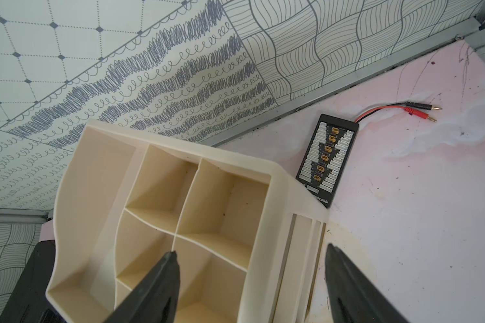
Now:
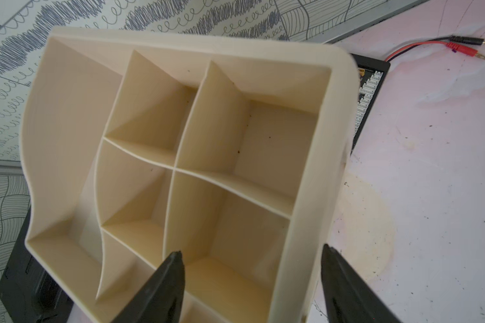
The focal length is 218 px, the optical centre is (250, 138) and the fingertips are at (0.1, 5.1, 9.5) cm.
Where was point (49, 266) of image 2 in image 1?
[67, 314]
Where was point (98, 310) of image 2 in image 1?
out of view
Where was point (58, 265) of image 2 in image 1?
[74, 313]
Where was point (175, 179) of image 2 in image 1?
[175, 242]
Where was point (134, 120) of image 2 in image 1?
[146, 193]
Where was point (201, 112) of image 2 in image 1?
[195, 191]
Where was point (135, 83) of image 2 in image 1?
[151, 165]
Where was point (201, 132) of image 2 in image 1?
[198, 205]
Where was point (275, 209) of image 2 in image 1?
[239, 265]
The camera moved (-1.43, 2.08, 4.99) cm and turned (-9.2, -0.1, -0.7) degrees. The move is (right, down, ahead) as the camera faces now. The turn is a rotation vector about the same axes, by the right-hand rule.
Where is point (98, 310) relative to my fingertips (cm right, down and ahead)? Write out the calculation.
In image 1: out of view, so can't triangulate
Depth by eye ≈ 13.0 cm
Right of the camera ≈ -9.1 cm
Down from the camera ≈ 9.6 cm
Offset = (right, down, depth) - fingertips = (-9.1, 9.6, 13.0) - (0.1, 5.1, 9.5) = (-9.2, 4.5, 3.5) cm
Between the fingers? no
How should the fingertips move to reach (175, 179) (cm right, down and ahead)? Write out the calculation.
In image 1: (175, 242)
Lens distortion: small, but non-square pixels can throw off triangulation
Depth by eye ≈ 9.6 cm
Right of the camera = (x - centre x) × depth / focal length = (175 - 250) × 9.6 / 218 = -3.3 cm
Down from the camera = (y - centre y) × depth / focal length = (179 - 138) × 9.6 / 218 = 1.8 cm
Offset = (right, down, depth) - fingertips = (-3.3, 1.8, 9.6) - (0.1, 5.1, 9.5) = (-3.4, -3.3, 0.1) cm
Between the fingers? no
